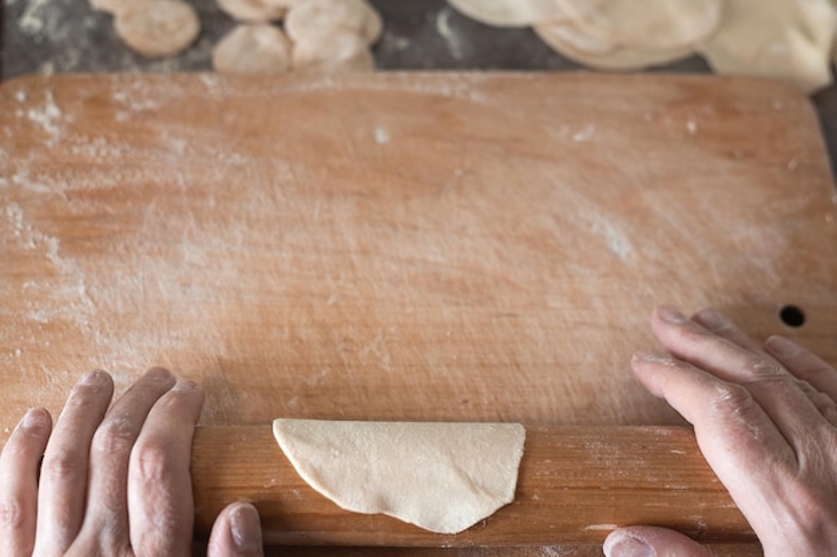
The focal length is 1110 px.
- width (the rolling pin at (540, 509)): 5 cm.
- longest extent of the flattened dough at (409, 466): 9 cm.
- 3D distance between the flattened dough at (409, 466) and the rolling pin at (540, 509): 5 cm.
